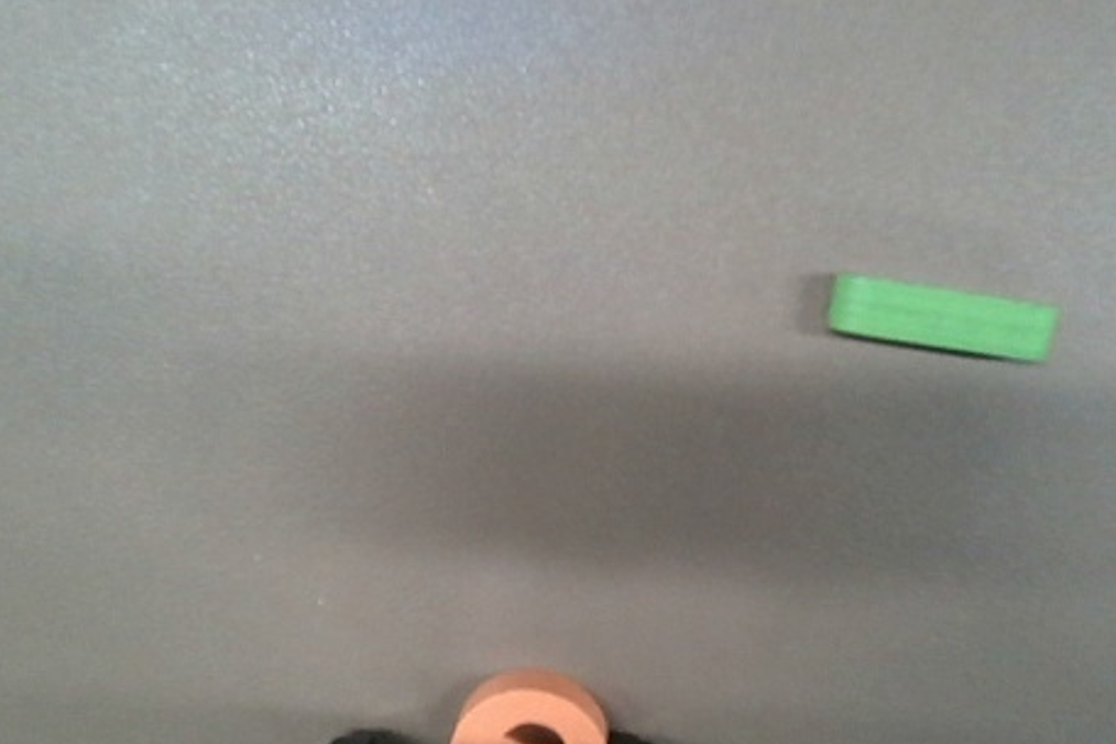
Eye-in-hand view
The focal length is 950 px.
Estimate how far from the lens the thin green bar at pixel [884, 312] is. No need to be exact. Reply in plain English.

About 14 cm.

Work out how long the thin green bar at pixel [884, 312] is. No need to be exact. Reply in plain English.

About 3 cm, I think.

